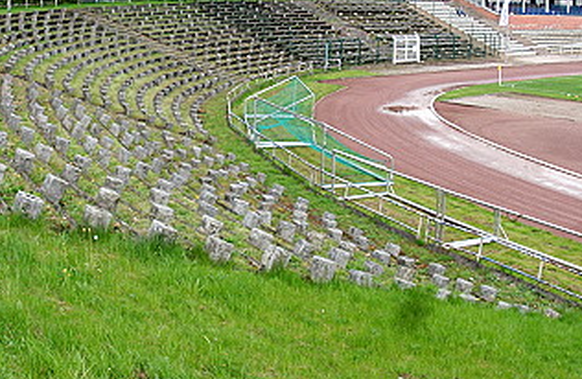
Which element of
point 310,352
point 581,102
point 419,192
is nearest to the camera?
point 310,352

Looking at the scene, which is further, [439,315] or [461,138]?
[461,138]

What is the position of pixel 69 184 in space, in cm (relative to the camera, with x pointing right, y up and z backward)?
(-342, 8, -1211)

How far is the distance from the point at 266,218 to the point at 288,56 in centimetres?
3611

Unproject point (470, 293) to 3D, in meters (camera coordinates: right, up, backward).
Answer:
(3.06, -1.76, -13.59)

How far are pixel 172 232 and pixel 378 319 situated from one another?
304cm

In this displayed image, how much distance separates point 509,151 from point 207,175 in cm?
1419

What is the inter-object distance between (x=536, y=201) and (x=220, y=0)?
38366 mm

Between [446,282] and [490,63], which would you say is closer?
[446,282]

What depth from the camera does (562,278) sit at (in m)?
15.8

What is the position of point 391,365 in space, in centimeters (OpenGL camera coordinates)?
(105, -184, -841)

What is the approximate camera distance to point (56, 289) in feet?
26.5

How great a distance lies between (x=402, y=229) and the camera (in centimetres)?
1783

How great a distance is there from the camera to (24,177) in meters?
11.9

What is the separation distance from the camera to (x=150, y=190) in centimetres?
1475

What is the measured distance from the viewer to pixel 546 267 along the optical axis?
1650cm

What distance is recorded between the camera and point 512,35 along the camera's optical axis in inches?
2799

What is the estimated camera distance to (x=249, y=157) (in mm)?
23721

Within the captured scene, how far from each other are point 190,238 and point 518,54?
5967 centimetres

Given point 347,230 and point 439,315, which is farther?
point 347,230

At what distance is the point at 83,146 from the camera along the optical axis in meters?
16.5

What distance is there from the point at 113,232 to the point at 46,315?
129 inches

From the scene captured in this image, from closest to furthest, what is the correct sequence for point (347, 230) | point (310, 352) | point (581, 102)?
point (310, 352)
point (347, 230)
point (581, 102)
